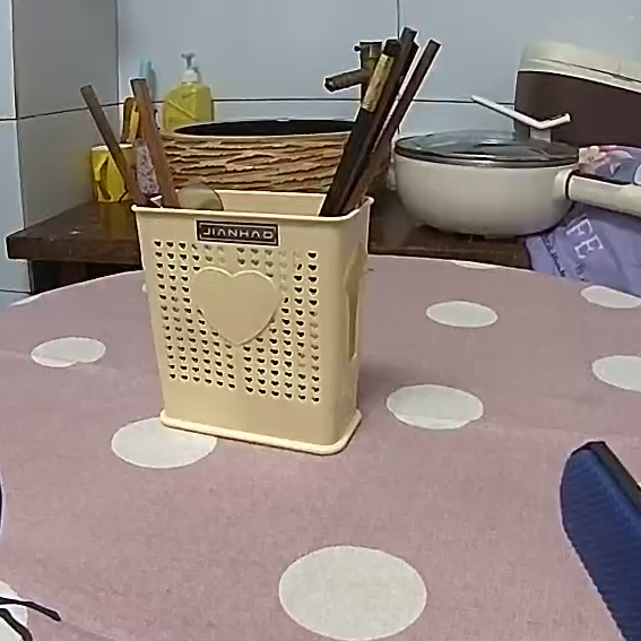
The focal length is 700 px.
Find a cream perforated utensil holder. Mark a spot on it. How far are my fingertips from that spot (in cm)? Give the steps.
Where the fingertips would meet: at (283, 437), depth ≈ 12.9 cm
Cream perforated utensil holder: at (251, 284), depth ≈ 42.3 cm
Forward = object depth − fingertip depth = 42.3 − 12.9 = 29.4 cm
Right of the fingertips ≈ -1.7 cm
Down from the fingertips ≈ -1.3 cm
Distance = √(forward² + right² + down²) = √(29.4² + (-1.7)² + (-1.3)²) = 29.5 cm
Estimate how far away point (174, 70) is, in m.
1.436
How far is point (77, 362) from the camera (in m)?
0.589
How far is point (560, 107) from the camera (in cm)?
106.8
